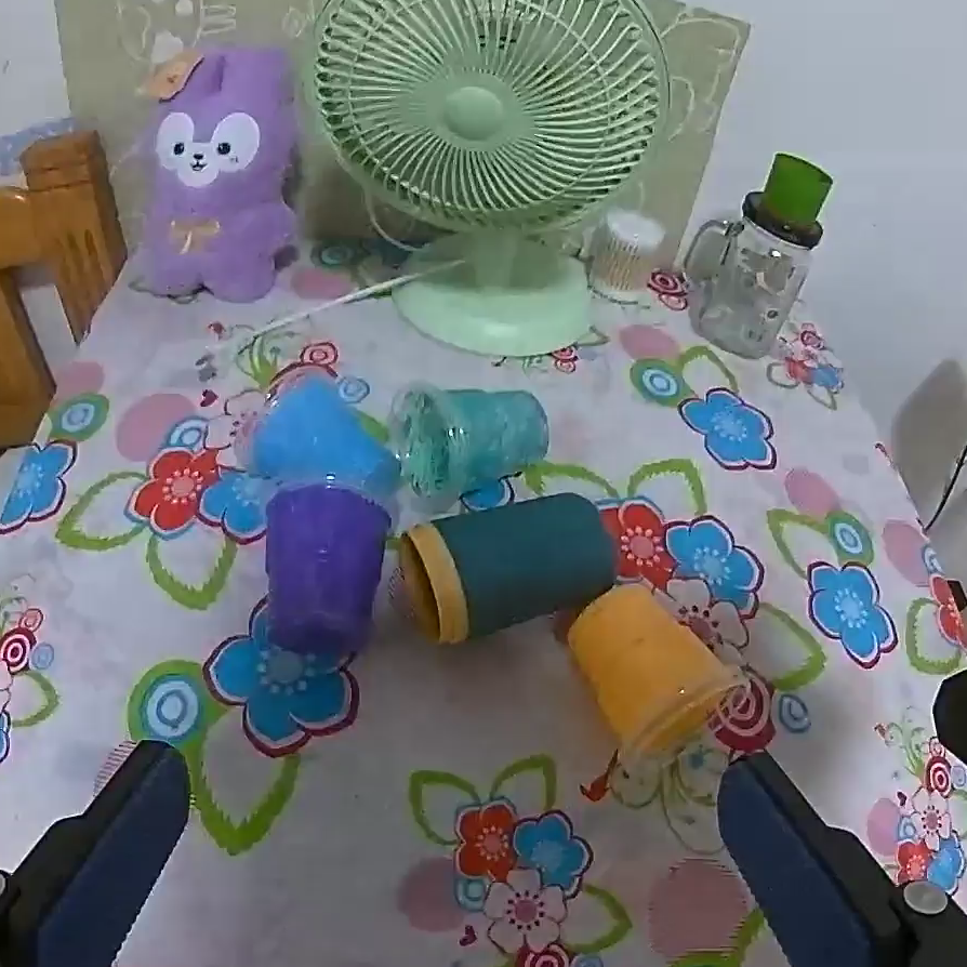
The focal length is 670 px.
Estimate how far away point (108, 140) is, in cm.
46.5
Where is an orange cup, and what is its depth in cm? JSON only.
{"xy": [657, 681], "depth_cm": 29.7}
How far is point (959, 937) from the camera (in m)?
0.054
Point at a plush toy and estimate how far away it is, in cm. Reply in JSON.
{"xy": [217, 140], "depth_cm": 42.3}
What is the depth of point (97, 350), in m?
0.480
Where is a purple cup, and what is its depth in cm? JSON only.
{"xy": [326, 530], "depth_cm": 32.3}
